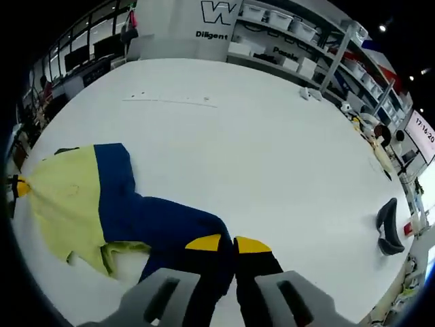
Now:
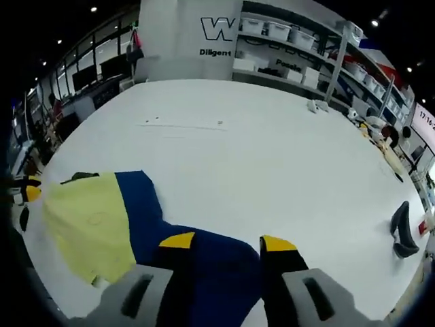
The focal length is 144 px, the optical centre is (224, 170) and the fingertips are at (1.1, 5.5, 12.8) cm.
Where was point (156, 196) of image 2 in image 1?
[131, 168]
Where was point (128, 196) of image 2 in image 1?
[104, 167]
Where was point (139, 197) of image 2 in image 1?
[114, 168]
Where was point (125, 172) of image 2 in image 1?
[104, 144]
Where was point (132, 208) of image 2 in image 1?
[106, 178]
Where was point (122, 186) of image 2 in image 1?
[99, 157]
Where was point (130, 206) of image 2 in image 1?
[104, 176]
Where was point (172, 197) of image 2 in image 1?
[147, 170]
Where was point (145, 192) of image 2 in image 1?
[121, 164]
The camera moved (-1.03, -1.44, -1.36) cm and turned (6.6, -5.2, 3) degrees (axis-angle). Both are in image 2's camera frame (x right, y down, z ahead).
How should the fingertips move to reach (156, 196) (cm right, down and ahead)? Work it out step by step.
Match in image 1: (131, 168)
Lens distortion: too large to triangulate
Depth ~ 20.5 cm
Right of the camera ~ -10.7 cm
Down from the camera ~ 4.0 cm
From the fingertips = (right, down, depth) - fingertips = (-10.7, 4.0, 20.5) - (1.1, 5.5, 12.8) = (-11.8, -1.5, 7.7) cm
If I closed now, would that point be between the fingertips? no
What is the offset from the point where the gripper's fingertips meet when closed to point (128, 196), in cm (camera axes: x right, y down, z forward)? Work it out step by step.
Match in image 1: (104, 167)
Lens distortion: too large to triangulate
Depth ~ 19.0 cm
Right of the camera ~ -15.4 cm
Down from the camera ~ 4.1 cm
From the fingertips = (right, down, depth) - fingertips = (-15.4, 4.1, 19.0) - (1.1, 5.5, 12.8) = (-16.5, -1.4, 6.2) cm
If I closed now, would that point be between the fingertips? no
